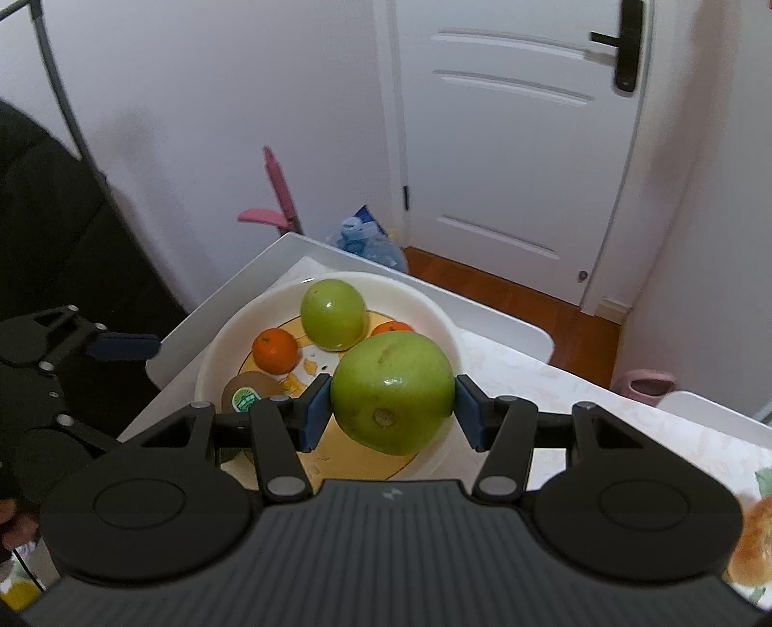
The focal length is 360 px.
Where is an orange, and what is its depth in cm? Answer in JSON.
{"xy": [274, 349], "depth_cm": 26.2}
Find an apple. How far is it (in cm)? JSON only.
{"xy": [392, 390], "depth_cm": 11.8}
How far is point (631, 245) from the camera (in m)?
0.968
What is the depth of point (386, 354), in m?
0.125
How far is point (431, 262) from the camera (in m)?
1.507
